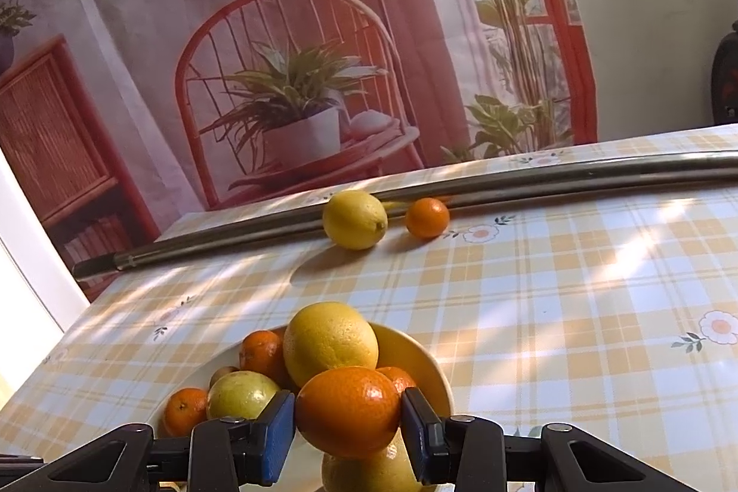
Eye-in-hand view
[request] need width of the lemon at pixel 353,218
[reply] about 0.060 m
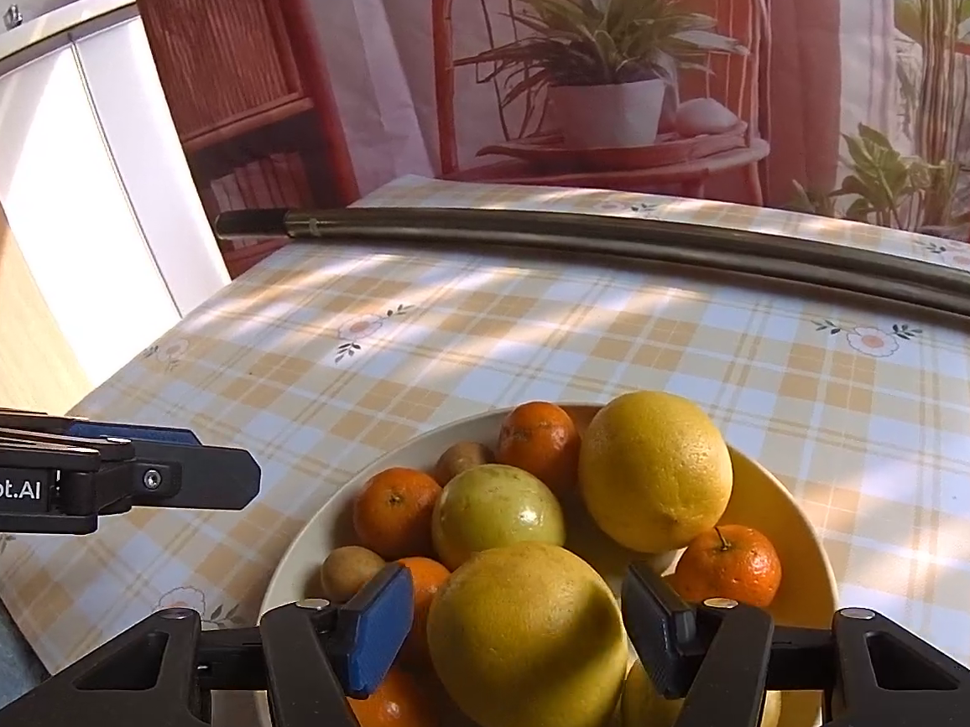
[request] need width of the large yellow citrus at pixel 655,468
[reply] about 0.053 m
